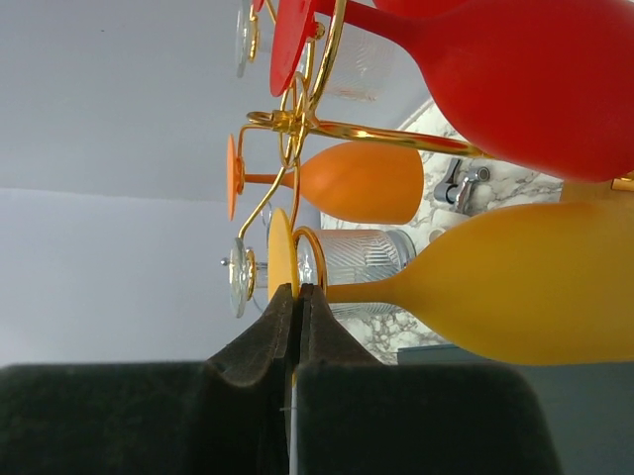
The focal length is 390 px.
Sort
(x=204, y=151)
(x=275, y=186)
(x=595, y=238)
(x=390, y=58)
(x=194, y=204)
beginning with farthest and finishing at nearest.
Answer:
1. (x=194, y=204)
2. (x=204, y=151)
3. (x=390, y=58)
4. (x=275, y=186)
5. (x=595, y=238)

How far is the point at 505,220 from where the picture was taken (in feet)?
0.565

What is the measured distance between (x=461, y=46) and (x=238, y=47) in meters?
0.203

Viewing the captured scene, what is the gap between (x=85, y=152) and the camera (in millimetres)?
790

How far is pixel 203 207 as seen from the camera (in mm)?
1066

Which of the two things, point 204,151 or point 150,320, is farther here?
point 150,320

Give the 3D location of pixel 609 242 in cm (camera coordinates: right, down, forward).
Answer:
(11.7, 0.1, 15.5)

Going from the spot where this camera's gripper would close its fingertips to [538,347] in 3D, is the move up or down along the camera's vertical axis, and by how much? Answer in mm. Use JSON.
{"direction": "down", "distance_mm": 25}

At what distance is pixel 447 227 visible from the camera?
0.586 meters

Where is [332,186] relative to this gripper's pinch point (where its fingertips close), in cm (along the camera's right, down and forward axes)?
(1.7, -6.6, 19.1)

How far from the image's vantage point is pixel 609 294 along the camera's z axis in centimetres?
15.2

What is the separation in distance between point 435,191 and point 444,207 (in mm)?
34

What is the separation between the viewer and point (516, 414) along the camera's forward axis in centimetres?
3.0

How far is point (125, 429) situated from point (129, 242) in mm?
1058

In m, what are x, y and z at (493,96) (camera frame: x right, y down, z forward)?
(0.072, -0.060, 0.160)

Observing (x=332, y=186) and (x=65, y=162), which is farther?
(x=65, y=162)

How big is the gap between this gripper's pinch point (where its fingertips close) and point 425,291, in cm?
5.4

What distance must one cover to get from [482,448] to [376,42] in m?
0.308

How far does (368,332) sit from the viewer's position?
0.804m

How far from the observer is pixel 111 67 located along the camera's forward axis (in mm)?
568

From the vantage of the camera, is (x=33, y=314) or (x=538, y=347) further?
(x=33, y=314)

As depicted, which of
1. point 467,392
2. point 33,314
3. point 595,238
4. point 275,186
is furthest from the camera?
point 33,314

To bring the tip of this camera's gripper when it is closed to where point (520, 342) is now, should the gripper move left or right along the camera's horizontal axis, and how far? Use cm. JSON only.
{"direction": "right", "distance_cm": 8.8}

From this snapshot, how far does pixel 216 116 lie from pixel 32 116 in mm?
315

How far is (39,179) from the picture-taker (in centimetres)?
88.9

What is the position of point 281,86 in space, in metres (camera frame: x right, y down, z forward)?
(-0.014, -0.057, 0.144)

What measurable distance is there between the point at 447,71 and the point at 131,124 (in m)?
0.688
